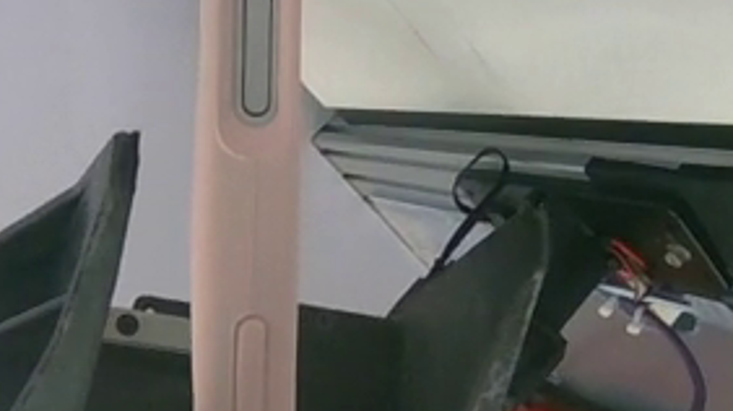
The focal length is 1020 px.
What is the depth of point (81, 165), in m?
0.781
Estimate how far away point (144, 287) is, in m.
0.817
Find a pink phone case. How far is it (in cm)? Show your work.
Pixel: (248, 126)
Edges: (194, 254), (298, 257)
Apparent size = sqrt((298 - 194)^2 + (257 - 254)^2) = 104 px
Actual size ≈ 1.2 cm
Distance from the camera = focal length * actual size / apparent size = 1020 * 1.2 / 104 = 11.8 cm
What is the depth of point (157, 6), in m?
0.777
